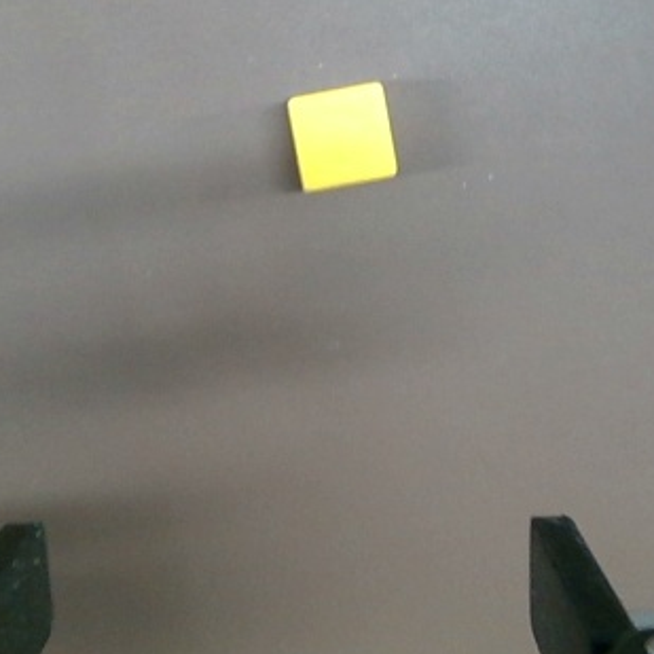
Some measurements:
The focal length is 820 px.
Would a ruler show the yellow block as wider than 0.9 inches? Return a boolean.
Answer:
true
